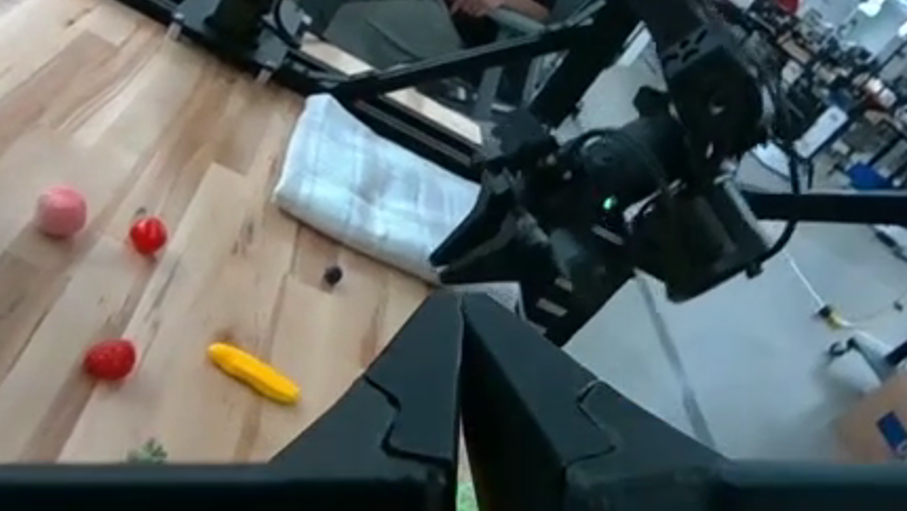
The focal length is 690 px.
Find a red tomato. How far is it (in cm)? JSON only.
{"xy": [110, 357], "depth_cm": 39.7}
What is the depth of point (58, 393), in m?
0.383
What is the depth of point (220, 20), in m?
0.772
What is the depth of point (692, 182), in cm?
49.3
